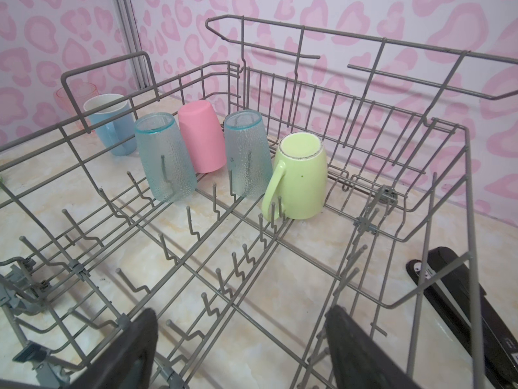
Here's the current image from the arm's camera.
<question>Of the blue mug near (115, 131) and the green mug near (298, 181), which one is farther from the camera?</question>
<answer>blue mug</answer>
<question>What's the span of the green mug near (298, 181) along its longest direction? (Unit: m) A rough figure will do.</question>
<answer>0.12</answer>
